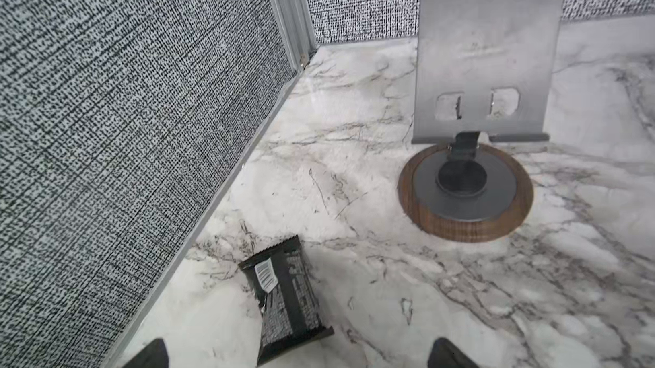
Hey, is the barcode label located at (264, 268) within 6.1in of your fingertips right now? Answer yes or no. yes
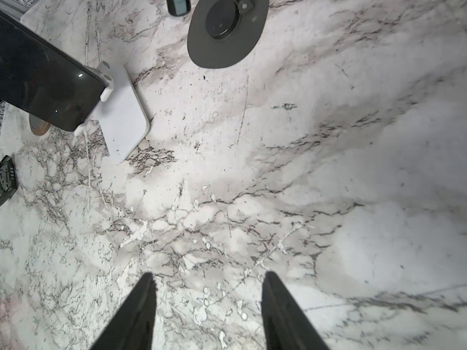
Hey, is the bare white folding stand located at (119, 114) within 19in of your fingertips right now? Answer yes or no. yes
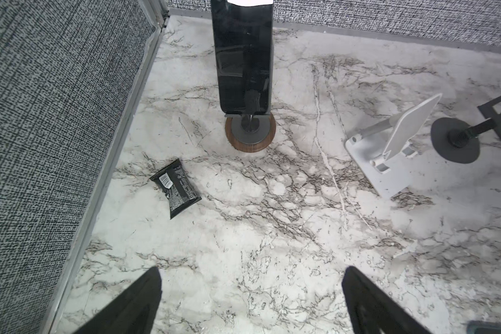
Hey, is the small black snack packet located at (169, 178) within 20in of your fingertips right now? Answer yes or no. yes
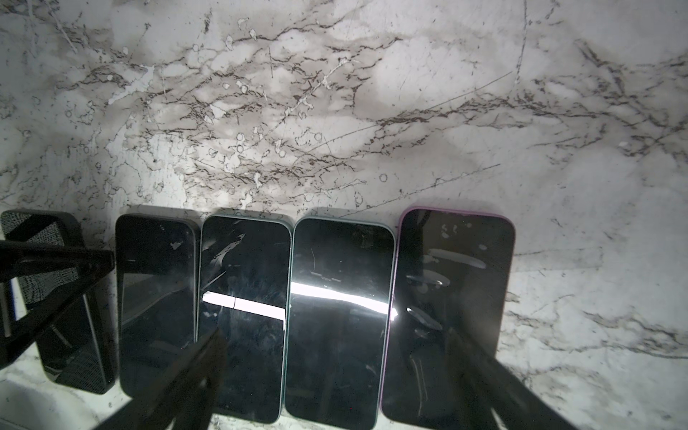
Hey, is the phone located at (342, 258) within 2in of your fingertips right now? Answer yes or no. no
